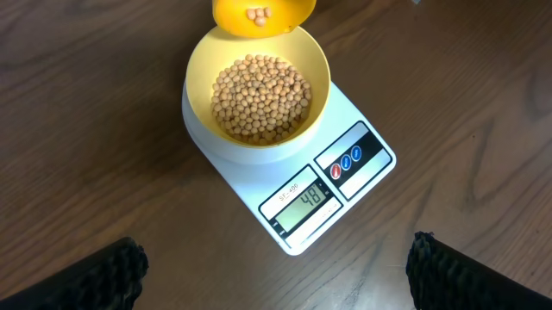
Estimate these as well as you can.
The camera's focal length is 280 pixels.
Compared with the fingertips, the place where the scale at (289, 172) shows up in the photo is higher.
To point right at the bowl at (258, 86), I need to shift 1.9 cm to the left and 1.4 cm up.
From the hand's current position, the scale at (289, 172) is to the right.
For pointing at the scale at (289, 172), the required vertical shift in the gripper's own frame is down.
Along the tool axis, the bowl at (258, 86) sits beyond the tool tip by 19.8 cm.
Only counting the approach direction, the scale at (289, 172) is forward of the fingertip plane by 17.1 cm.
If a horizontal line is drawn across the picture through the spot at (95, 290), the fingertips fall above it.
